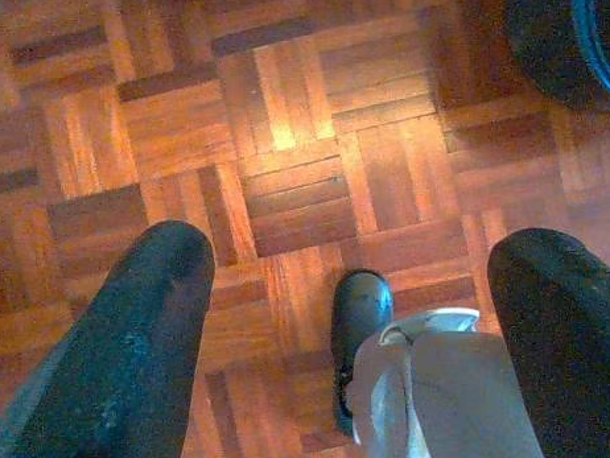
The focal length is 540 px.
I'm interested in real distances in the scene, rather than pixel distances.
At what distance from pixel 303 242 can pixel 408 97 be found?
21.3 centimetres

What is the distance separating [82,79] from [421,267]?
471 millimetres

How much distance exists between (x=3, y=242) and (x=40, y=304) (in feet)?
0.300

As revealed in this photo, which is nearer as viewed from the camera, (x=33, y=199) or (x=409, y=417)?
(x=409, y=417)

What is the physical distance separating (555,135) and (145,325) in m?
0.639

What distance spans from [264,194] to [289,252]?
0.250ft

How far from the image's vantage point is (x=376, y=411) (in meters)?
0.345

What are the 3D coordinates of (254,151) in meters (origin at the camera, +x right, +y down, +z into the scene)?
(-0.063, -0.093, 0.642)

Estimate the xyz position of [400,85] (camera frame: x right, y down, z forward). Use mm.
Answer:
(112, -170, 626)

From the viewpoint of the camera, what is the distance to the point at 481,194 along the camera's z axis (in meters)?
0.622

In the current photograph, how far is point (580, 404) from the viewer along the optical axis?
2.82 inches

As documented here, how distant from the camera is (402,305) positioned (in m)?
0.637

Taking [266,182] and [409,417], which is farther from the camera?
[266,182]

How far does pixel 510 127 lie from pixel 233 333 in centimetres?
41.3

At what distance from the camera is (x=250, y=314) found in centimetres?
65.5

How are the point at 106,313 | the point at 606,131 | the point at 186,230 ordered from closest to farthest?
the point at 106,313, the point at 186,230, the point at 606,131

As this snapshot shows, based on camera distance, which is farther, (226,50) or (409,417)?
(226,50)

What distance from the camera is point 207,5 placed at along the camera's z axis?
63.5cm

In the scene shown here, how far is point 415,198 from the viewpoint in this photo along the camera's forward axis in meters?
0.628

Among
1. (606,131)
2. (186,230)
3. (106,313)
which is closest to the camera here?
(106,313)

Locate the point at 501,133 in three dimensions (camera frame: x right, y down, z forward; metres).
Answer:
(0.228, -0.111, 0.617)

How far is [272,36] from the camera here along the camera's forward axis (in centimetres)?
63.3

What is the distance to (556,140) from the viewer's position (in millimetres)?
613
